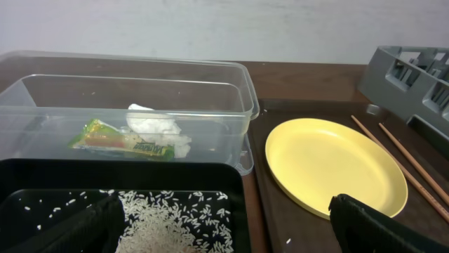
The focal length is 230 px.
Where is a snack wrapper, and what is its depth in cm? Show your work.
Pixel: (100, 139)
Edge pixels: (81, 132), (174, 151)
Size in the image = sqrt((174 - 81)**2 + (151 - 132)**2) = 95 px
Actual size ~ 10.0 cm
Distance = focal length * actual size / size in the image = 230 * 10.0 / 95 = 24.2 cm
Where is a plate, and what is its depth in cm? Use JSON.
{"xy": [327, 162], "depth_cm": 32.9}
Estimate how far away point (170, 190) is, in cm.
26.8
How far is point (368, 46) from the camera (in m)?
0.62
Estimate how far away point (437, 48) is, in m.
0.51
